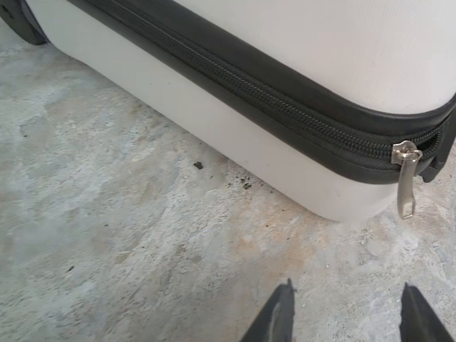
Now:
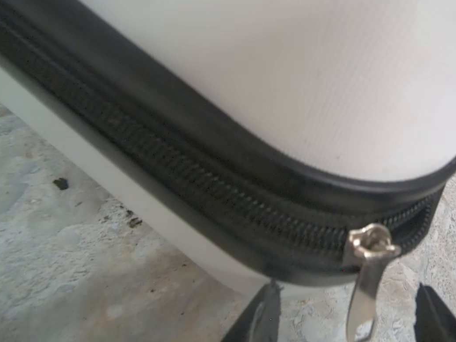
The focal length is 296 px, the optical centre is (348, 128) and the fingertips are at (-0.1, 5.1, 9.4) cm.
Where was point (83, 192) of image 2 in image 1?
[212, 170]
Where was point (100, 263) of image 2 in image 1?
[232, 211]
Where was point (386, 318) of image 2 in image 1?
[427, 240]
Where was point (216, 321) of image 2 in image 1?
[309, 242]
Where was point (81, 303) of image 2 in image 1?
[227, 234]
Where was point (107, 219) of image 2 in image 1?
[230, 185]
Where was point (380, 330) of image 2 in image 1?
[423, 248]
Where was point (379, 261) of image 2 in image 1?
[411, 159]
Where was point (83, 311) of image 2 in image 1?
[230, 238]
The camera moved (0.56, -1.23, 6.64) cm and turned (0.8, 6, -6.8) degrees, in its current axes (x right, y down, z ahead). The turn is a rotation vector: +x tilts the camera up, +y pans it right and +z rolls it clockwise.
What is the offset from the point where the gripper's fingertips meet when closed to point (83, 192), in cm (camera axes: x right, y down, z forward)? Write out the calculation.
In image 1: (212, 170)
Lens distortion: small
With the camera's turn undone = (212, 170) rotated by (-0.8, -6, 6.8) degrees = (168, 157)
Parallax in x = 168 - 83 = 85 px
Pixels from centre = 168 - 348 = -180 px
Depth = (focal length * move right - pixels from centre * move ahead) / parallax = (296 * 0.56 - (-180) * 6.64) / 85 = (165.76 - (-1195.2)) / 85 = 1360.96 / 85 = 16.0 cm
Right of the camera ~ -14.4 cm
Down from the camera ~ 3.2 cm
Offset = (right, down, depth) - fingertips = (-14.4, 3.2, 16.0) - (-0.1, 5.1, 9.4) = (-14.3, -1.9, 6.6) cm
Between the fingers? no
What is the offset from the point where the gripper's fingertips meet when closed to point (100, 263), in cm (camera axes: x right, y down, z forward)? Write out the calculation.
In image 1: (232, 211)
Lens distortion: small
With the camera's turn undone = (232, 211) rotated by (-0.8, -6, 6.8) degrees = (184, 203)
Parallax in x = 184 - 100 = 84 px
Pixels from centre = 184 - 348 = -164 px
Depth = (focal length * move right - pixels from centre * move ahead) / parallax = (296 * 0.56 - (-164) * 6.64) / 84 = (165.76 - (-1088.96)) / 84 = 1254.72 / 84 = 14.9 cm
Right of the camera ~ -12.5 cm
Down from the camera ~ 6.4 cm
Offset = (right, down, depth) - fingertips = (-12.5, 6.4, 14.9) - (-0.1, 5.1, 9.4) = (-12.4, 1.3, 5.5) cm
Between the fingers? no
